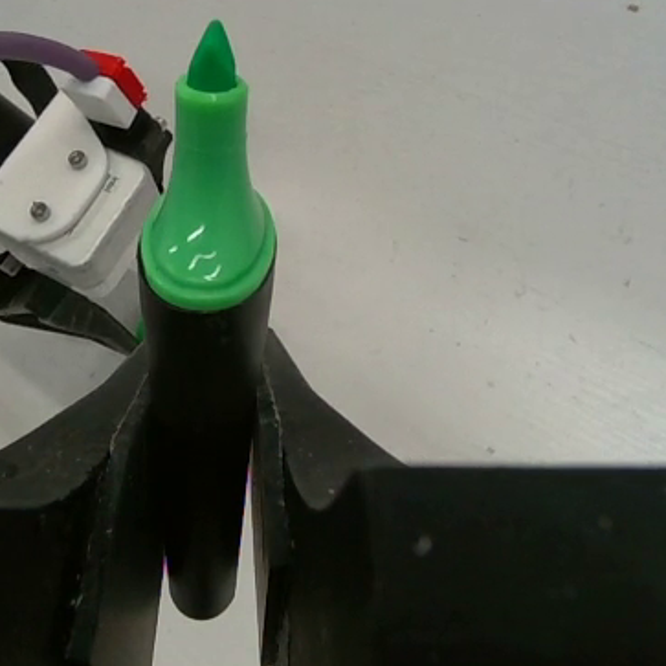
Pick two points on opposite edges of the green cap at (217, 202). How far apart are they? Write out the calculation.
Real size ≈ 2.6 cm
Opposite edges: (193, 308), (245, 83)
Apparent size = √((245 - 193)² + (308 - 83)²) = 231 px
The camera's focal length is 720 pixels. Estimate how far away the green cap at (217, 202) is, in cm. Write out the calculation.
Distance from the camera = focal length · real size / apparent size = 720 · 2.6 / 231 = 8.1 cm
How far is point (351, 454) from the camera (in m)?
0.08
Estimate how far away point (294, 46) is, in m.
0.47
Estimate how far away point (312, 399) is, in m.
0.10
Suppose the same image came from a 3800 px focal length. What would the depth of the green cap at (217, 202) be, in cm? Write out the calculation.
Distance from the camera = focal length · real size / apparent size = 3800 · 2.6 / 231 = 42.8 cm
